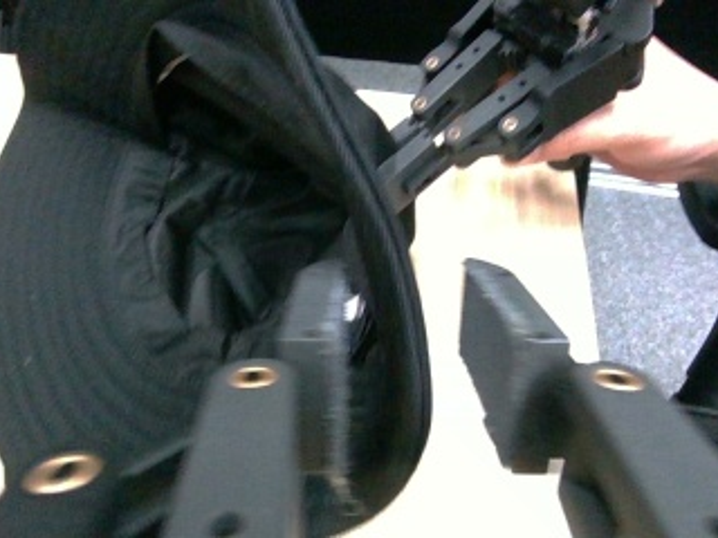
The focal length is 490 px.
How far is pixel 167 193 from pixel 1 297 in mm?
102

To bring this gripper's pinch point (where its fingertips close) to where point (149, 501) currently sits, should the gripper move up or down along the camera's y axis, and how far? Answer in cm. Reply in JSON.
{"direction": "down", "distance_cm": 2.4}

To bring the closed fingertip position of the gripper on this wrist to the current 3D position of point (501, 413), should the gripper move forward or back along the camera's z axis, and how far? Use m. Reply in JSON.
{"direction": "back", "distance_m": 0.031}

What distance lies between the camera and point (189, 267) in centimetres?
27.3

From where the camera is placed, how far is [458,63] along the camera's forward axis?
217mm

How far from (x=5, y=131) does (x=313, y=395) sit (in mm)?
382

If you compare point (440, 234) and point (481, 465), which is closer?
point (481, 465)

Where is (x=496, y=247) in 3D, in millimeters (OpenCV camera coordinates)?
(81, -12, 284)

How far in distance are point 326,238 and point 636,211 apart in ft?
3.80

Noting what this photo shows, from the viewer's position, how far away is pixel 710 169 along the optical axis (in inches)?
10.14

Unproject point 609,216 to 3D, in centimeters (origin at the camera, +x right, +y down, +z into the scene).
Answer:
(61.4, -13.0, 118.7)

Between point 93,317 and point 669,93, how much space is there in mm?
306

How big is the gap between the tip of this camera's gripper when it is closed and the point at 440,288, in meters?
0.16

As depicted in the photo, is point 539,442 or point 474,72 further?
point 474,72

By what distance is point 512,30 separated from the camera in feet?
0.67

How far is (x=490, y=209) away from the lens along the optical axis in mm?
303

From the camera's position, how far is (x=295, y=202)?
0.30m

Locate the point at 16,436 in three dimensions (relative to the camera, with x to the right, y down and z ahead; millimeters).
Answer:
(-153, 75, 215)

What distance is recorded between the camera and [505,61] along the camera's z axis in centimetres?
21.3

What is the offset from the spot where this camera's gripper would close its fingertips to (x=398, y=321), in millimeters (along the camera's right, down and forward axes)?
(-2, 6, -1)

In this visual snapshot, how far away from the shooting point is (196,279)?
26.8 centimetres

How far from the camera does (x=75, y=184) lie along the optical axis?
0.29m

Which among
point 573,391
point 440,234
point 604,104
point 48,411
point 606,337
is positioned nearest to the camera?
point 573,391

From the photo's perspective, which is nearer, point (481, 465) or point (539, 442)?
point (539, 442)

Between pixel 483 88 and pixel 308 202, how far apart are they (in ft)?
0.40

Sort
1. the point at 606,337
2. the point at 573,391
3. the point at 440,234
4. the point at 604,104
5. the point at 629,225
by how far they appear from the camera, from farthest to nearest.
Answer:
the point at 629,225 > the point at 606,337 > the point at 440,234 > the point at 604,104 > the point at 573,391

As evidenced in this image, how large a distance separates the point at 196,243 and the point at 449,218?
15.2 cm
